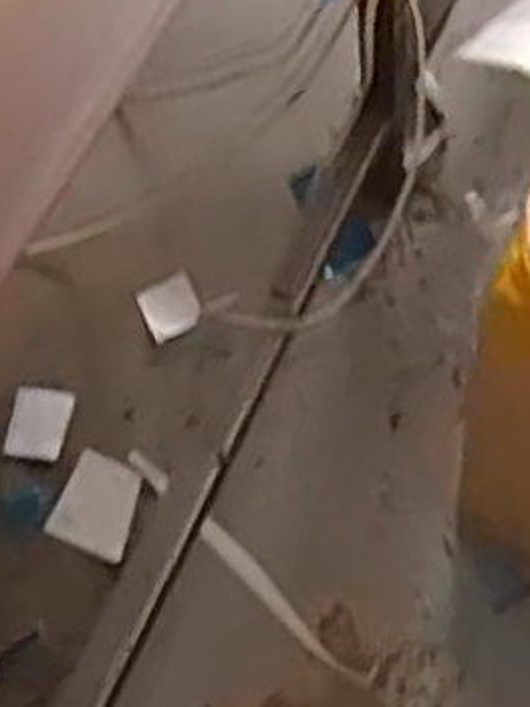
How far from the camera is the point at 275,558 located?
1.360 m

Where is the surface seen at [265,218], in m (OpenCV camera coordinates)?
(0.000, -0.165, 1.546)

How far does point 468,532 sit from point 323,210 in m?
0.374

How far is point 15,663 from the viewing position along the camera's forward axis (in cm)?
135.4

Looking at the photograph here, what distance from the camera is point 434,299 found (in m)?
1.515

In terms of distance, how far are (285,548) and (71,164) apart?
2.489 feet

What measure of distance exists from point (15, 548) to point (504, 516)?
0.522m

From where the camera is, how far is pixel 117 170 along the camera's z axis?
5.099 feet

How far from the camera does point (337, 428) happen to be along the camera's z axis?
4.729ft

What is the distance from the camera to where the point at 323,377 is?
4.737ft

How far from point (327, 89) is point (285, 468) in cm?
45.9

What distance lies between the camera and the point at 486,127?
5.252ft

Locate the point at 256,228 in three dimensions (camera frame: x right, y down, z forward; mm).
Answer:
(-9, -152, 1542)

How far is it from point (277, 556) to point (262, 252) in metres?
0.378

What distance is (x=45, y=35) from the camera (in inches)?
27.36

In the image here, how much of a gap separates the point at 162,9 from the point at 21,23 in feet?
0.256

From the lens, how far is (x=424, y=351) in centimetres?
144.4

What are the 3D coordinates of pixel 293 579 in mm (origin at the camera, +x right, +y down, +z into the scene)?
(30, 236, 1360)
